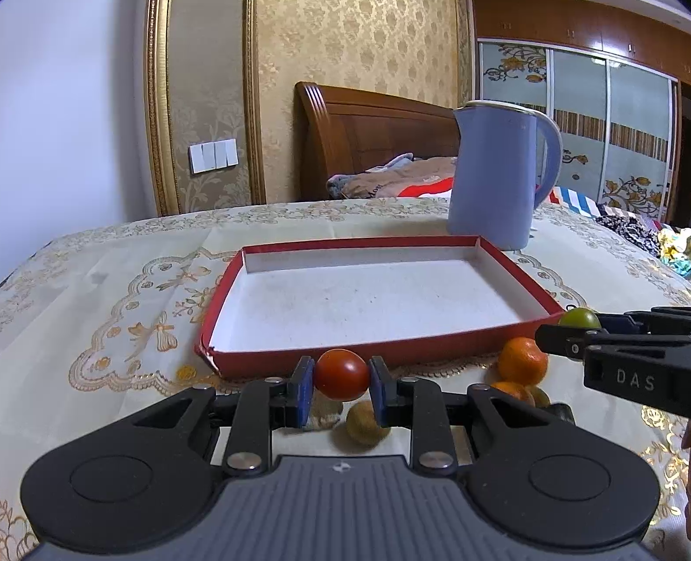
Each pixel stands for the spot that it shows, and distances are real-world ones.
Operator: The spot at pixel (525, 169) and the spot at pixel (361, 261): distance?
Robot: 12.0 in.
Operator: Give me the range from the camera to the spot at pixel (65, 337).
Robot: 10.5 in.
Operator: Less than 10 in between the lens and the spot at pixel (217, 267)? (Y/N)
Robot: N.
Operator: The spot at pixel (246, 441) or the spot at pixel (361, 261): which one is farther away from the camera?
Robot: The spot at pixel (361, 261).
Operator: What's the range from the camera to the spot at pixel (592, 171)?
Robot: 100.1 in.
